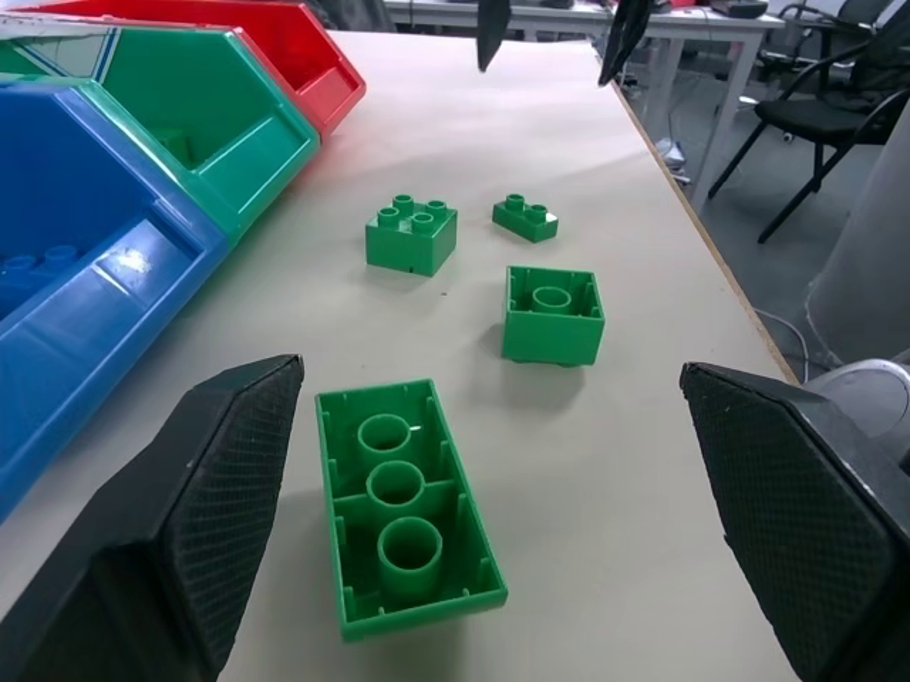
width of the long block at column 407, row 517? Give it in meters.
about 0.028m
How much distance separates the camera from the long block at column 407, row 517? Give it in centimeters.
about 11.0cm
